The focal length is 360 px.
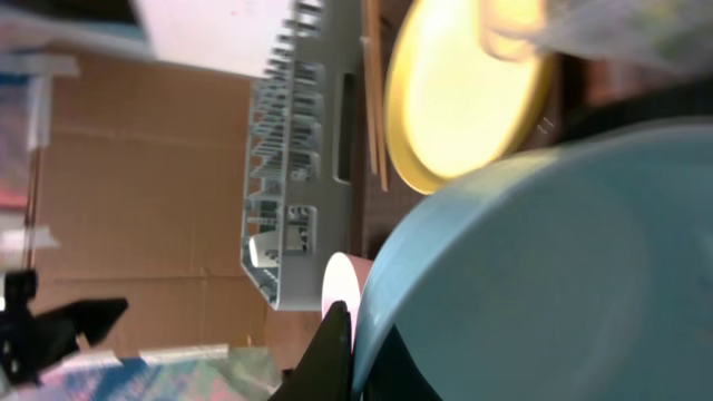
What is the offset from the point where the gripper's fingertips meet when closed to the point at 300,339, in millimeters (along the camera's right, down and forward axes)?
(-105, 244, 623)

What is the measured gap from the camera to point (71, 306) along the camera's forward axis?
0.461 meters

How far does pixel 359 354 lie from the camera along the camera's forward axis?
0.072m

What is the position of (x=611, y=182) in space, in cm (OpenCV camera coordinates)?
(7.3, -0.5, 10.1)

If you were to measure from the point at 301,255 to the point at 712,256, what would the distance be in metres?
0.389

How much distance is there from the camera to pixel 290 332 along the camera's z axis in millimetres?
792

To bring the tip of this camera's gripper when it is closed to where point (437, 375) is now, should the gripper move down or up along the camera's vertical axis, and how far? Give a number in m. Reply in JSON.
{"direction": "down", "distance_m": 0.022}

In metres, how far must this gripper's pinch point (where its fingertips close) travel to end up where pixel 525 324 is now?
0.064

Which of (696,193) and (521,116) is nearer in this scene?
(696,193)

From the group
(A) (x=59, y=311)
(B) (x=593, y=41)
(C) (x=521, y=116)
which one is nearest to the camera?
(B) (x=593, y=41)

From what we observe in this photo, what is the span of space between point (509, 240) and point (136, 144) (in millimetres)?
1088

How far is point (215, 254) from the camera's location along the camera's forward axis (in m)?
1.044

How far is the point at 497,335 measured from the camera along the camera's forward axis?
120mm

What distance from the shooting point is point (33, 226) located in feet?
2.937

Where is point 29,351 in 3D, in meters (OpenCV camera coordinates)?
(-0.345, 0.163, 0.382)

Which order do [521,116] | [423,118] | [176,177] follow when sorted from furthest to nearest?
[176,177], [423,118], [521,116]

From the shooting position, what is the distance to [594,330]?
4.67 inches

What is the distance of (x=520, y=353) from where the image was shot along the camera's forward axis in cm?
12.1

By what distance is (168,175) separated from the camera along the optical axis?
100.4 centimetres

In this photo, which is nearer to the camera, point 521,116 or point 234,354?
point 521,116

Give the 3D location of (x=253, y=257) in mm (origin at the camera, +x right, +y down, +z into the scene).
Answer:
(-178, 106, 647)

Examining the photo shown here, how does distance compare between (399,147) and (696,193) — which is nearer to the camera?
(696,193)

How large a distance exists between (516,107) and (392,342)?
0.204m

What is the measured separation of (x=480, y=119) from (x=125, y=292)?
1.032 metres

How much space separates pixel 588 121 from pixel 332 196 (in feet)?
1.117

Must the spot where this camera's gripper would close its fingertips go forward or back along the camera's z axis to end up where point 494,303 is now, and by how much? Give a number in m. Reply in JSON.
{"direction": "forward", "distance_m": 0.024}

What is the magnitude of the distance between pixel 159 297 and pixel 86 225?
0.266m
